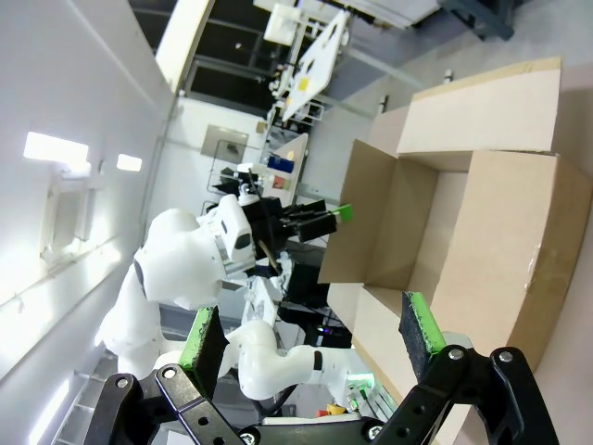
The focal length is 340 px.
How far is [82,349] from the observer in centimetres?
306.9

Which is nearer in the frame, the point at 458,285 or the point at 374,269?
the point at 458,285

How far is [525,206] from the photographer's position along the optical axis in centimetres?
29.2

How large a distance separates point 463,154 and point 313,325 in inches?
95.31

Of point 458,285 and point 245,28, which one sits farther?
point 245,28

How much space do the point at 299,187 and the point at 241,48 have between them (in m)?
4.733

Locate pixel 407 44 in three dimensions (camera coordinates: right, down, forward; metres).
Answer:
(0.962, -1.629, 2.537)

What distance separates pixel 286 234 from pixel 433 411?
0.441m

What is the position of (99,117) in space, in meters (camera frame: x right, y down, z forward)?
(-1.787, -1.026, 2.582)

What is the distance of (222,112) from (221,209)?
5.570m

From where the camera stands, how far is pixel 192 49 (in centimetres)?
509.1

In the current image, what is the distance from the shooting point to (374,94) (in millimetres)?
2937

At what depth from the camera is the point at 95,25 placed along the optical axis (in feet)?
6.202

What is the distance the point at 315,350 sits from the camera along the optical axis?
34.82 inches

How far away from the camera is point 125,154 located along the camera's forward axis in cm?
360.7

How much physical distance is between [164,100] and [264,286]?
381.4 centimetres

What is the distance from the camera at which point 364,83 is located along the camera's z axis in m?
3.248

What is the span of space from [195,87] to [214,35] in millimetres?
1071

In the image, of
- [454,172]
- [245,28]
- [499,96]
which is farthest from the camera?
[245,28]

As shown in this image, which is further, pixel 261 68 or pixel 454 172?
pixel 261 68

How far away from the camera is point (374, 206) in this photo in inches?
23.31

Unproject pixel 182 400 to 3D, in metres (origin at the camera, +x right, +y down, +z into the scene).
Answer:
(-0.033, 0.049, 0.085)

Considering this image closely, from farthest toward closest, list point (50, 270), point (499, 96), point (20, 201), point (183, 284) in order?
point (50, 270) > point (20, 201) > point (183, 284) > point (499, 96)
